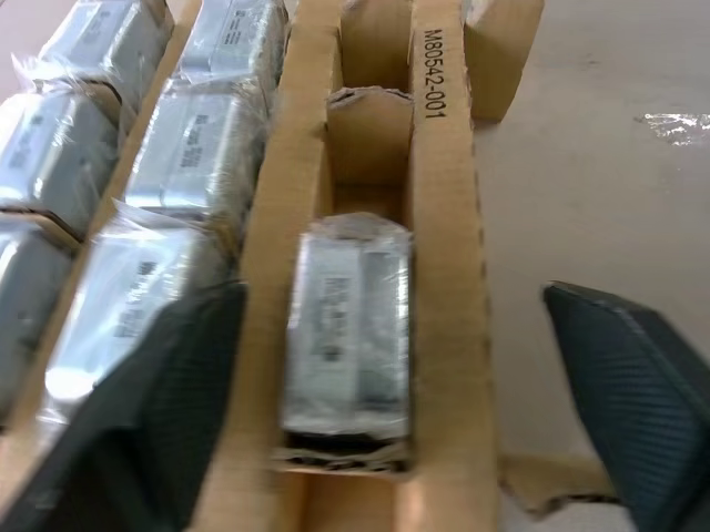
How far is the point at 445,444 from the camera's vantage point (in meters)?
0.085

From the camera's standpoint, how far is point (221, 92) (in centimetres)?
12.4

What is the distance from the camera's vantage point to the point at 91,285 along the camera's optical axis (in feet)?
0.306

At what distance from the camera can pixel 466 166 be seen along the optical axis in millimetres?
121

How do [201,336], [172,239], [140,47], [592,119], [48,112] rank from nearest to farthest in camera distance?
[201,336] < [172,239] < [48,112] < [140,47] < [592,119]

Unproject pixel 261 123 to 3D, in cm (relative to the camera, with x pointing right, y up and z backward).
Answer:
(-2.8, 4.2, -12.8)

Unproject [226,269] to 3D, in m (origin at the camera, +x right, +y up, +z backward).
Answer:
(-0.032, -0.001, -0.109)

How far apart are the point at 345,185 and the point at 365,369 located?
0.086 meters

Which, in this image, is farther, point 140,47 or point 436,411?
point 140,47

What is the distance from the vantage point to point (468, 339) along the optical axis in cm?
9.5

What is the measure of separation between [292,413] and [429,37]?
134mm

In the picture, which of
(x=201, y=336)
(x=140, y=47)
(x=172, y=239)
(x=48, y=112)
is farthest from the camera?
(x=140, y=47)

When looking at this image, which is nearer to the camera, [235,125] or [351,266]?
[351,266]

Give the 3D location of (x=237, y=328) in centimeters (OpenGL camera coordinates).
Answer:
(-2.5, -1.3, -9.3)

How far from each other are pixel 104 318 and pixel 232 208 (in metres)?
0.039

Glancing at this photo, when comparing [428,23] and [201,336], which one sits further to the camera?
[428,23]

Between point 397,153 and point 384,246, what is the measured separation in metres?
0.055

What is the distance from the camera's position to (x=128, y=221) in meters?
0.104

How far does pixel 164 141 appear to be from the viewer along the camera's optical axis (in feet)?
0.375

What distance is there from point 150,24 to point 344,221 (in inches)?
4.48

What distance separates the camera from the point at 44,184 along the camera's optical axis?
110 mm

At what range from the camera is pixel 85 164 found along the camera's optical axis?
4.86 inches
